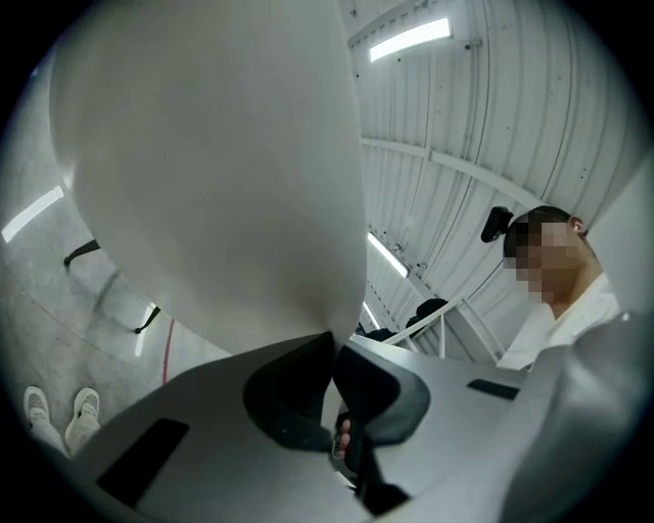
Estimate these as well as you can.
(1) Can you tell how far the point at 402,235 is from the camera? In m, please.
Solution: Around 2.37 m
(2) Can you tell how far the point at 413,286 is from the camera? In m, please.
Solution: Around 2.24 m
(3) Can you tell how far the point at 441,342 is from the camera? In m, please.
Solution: Around 0.58 m
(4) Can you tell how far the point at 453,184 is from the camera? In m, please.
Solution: Around 1.33 m
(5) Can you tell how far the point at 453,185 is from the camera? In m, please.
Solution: Around 1.33 m
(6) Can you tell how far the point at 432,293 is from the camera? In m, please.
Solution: Around 2.07 m
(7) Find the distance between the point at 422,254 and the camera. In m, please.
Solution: Around 2.13 m
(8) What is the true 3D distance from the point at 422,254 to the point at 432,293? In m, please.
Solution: Around 0.62 m
